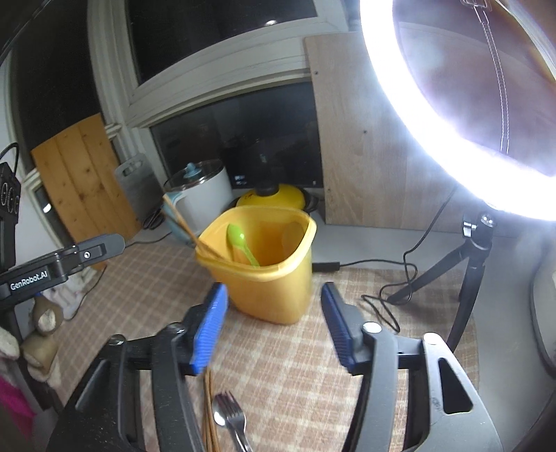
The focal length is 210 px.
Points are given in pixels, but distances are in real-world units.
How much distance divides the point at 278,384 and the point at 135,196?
70.7cm

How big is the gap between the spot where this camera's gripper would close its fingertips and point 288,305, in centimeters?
14.3

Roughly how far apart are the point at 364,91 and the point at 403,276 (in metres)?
0.335

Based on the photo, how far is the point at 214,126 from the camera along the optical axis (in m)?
0.546

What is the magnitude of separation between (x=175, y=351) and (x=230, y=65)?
51.7 cm

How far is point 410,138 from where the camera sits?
1.014 ft

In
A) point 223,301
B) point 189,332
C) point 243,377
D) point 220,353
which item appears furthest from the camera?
point 220,353

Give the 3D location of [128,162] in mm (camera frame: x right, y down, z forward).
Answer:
(-499, -235, 584)

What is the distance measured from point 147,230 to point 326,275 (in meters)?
0.587

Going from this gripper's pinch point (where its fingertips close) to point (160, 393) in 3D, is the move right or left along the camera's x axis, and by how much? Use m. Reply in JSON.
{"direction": "left", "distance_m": 0.034}

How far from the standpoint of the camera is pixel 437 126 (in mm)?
120

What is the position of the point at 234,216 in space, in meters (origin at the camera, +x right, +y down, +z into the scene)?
(-0.059, -0.022, 0.317)

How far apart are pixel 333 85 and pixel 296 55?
0.343ft

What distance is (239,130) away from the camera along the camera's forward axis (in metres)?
0.536

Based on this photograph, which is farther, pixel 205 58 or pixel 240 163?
pixel 240 163

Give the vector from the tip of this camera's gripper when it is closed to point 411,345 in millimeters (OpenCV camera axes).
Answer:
(54, 9, -66)

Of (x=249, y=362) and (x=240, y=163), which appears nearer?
(x=249, y=362)

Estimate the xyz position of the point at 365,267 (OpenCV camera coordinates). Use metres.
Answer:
(0.163, 0.065, 0.353)

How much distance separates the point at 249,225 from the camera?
1.068 feet

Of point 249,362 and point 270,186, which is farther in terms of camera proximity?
point 270,186

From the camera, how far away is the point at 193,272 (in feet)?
1.406

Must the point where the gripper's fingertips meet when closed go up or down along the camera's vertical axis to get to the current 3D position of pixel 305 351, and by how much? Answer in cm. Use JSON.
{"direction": "down", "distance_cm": 12.9}

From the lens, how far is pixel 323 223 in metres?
0.481

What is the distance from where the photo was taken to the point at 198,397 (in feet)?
0.719

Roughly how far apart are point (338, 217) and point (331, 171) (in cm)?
10.5

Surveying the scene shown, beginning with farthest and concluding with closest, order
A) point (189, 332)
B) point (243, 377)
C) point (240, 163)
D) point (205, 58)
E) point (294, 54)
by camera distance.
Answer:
1. point (240, 163)
2. point (205, 58)
3. point (294, 54)
4. point (243, 377)
5. point (189, 332)

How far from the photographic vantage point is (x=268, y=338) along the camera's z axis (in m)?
0.286
